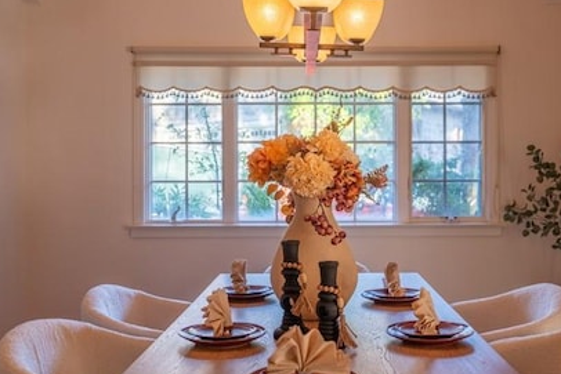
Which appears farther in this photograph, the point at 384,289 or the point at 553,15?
the point at 553,15

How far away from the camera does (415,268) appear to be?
416 cm

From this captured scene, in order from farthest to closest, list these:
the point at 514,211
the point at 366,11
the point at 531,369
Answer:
1. the point at 514,211
2. the point at 366,11
3. the point at 531,369

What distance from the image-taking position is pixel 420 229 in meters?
4.15

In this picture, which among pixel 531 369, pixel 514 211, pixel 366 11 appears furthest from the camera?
pixel 514 211

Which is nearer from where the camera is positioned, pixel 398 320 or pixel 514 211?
pixel 398 320

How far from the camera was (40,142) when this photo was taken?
4230 millimetres

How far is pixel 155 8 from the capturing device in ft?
13.8

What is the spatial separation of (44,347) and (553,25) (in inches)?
141

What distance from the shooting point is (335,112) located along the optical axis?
4.26 m

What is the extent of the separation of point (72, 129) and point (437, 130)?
2.36 metres

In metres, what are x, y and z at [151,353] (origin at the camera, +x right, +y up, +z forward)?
(-0.33, -0.43, 1.68)

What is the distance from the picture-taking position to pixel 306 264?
1.93 meters

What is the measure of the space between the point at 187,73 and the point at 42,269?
5.14 ft

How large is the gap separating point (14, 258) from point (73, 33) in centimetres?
147

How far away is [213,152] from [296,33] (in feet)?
5.26

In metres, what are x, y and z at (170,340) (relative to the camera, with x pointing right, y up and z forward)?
(-0.30, -0.42, 1.82)

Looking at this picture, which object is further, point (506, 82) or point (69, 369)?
point (506, 82)

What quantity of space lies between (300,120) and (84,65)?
1425 millimetres

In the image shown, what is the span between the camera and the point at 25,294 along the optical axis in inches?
167

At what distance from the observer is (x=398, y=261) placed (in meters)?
4.17

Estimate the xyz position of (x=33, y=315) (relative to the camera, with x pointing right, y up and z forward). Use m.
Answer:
(-1.57, -0.82, 4.24)

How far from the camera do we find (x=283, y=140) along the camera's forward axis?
1.91 meters
